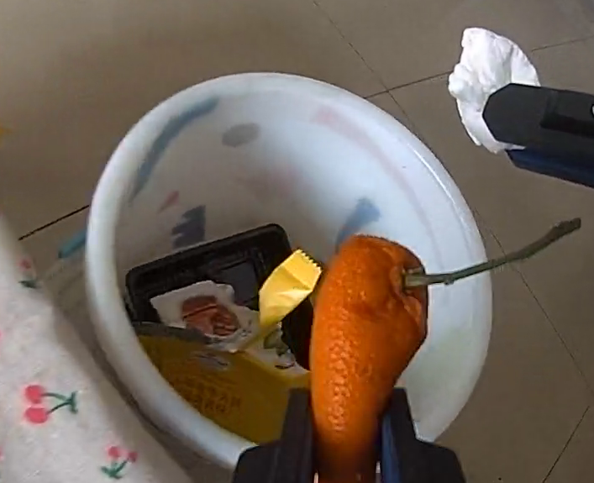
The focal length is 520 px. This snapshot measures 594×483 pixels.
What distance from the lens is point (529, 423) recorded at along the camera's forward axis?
0.62 meters

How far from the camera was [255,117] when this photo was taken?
0.846ft

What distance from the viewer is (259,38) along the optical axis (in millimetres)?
709

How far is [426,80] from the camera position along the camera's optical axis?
840mm

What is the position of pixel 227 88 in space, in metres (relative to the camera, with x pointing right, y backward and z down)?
(-0.033, -0.230, -0.071)

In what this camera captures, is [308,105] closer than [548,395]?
Yes

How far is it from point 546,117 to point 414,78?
2.472 ft

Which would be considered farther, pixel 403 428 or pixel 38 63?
pixel 38 63

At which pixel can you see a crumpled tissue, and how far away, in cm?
(485, 70), 14.3 cm

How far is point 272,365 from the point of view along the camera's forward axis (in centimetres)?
25.8

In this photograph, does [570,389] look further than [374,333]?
Yes

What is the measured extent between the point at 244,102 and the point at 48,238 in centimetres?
31.8

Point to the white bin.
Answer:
[456, 259]

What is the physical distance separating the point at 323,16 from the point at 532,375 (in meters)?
0.65

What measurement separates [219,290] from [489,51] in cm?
22.8

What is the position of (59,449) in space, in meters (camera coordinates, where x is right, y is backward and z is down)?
(-0.073, -0.135, 0.061)

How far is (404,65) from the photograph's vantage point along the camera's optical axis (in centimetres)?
83.1

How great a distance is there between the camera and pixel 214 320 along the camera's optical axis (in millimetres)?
313

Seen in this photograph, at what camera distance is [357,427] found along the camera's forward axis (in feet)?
0.32
